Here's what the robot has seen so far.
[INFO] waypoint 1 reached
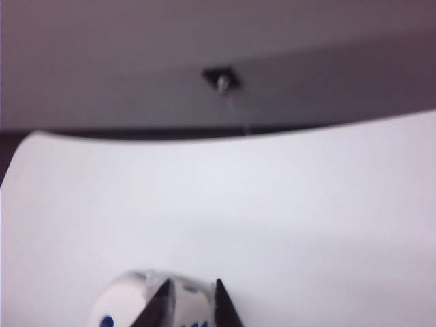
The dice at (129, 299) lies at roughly 262 millimeters from the camera.
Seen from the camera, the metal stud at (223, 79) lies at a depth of 869 millimeters.
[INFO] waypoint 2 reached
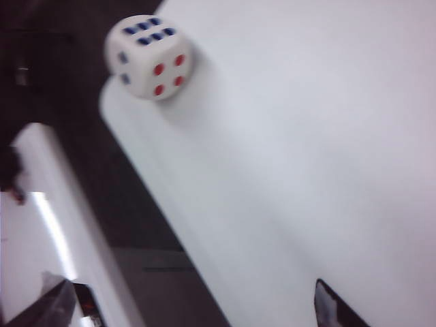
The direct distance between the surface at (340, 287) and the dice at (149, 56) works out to 326 millimeters.
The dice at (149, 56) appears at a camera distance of 368 millimeters.
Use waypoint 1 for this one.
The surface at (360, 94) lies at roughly 809 millimeters from the camera.
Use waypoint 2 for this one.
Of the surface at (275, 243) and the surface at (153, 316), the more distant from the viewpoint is the surface at (153, 316).
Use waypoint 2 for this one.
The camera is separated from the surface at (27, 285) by 431 millimeters.
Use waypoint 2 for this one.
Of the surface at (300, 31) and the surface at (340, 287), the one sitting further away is the surface at (300, 31).
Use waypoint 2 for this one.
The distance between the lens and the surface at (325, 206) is 327 millimeters.
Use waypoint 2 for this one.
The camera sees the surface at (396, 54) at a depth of 321 millimeters.
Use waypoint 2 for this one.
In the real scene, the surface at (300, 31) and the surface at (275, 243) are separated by 255 millimeters, point to point.
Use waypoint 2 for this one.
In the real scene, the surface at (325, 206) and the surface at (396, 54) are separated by 174 millimeters, point to point.
